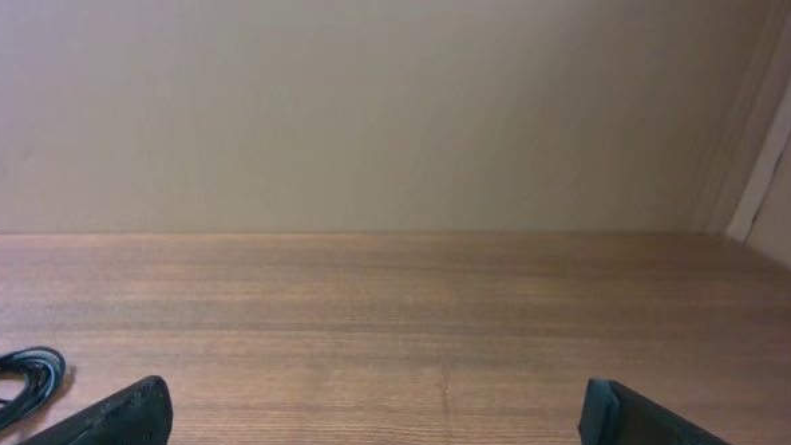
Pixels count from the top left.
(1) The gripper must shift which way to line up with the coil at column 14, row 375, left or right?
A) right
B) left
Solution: B)
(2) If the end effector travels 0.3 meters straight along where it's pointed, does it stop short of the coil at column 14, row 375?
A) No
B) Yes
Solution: A)
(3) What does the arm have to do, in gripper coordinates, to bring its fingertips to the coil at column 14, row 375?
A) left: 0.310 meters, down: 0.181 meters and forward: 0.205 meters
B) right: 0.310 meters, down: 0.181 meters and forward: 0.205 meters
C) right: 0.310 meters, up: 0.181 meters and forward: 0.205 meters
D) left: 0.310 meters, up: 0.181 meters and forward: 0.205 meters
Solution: A)
